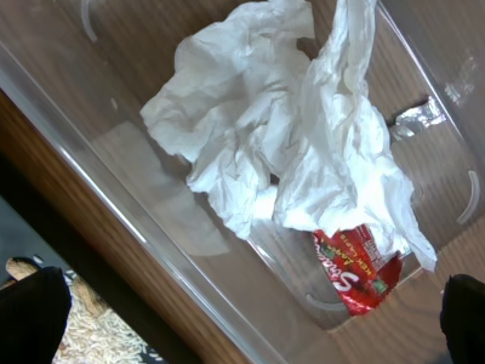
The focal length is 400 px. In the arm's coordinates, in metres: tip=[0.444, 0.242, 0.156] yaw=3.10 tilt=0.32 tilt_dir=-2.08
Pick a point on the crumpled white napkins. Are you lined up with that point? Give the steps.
Crumpled white napkins: pixel (280, 161)
Going straight down, the gripper lands at: (223, 174)
Gap right in the picture ≈ 0.027 m
Gap up in the picture ≈ 0.010 m
Picture right, in the arm's axes = (cos(yaw), sin(yaw)) = (cos(3.10), sin(3.10)) = (-0.999, 0.042)
Picture up, in the arm's axes = (-sin(yaw), cos(yaw)) = (-0.042, -0.999)
Move = gap right · picture right + gap up · picture up = 0.027 · (-0.999, 0.042) + 0.010 · (-0.042, -0.999) = (-0.027, -0.009) m
New position = tip + move = (0.444, 0.242) + (-0.027, -0.009) = (0.417, 0.233) m
Distance to move = √((-0.027)² + (-0.009)²) = 0.028 m
Lined up (within 0.02 m)? 0.028 ≥ 0.02, so no
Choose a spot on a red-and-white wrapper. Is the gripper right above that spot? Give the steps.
Red-and-white wrapper: pixel (360, 273)
Going straight down, the gripper lands at: (223, 174)
Gap right in the picture ≈ 0.074 m
Gap up in the picture ≈ -0.055 m
Picture right, in the arm's axes = (cos(yaw), sin(yaw)) = (cos(3.10), sin(3.10)) = (-0.999, 0.042)
Picture up, in the arm's axes = (-sin(yaw), cos(yaw)) = (-0.042, -0.999)
Move = gap right · picture right + gap up · picture up = 0.074 · (-0.999, 0.042) + (-0.055) · (-0.042, -0.999) = (-0.072, 0.058) m
New position = tip + move = (0.444, 0.242) + (-0.072, 0.058) = (0.372, 0.300) m
Distance to move = √((-0.072)² + 0.058²) = 0.092 m
Lined up (within 0.02 m)? 0.092 ≥ 0.02, so no
